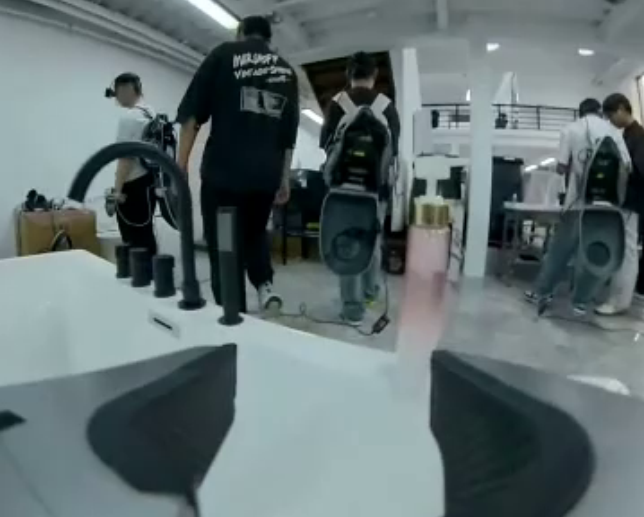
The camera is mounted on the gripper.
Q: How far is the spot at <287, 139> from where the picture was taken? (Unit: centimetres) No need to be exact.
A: Around 119 cm
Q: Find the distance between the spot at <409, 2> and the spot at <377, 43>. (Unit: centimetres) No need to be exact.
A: Around 63 cm
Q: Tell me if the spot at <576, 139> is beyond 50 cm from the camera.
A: Yep
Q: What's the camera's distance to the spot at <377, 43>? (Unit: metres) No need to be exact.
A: Around 2.53 m
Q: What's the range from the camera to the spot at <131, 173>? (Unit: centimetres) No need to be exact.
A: Around 165 cm
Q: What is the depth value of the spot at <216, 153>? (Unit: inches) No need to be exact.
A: Around 41 in
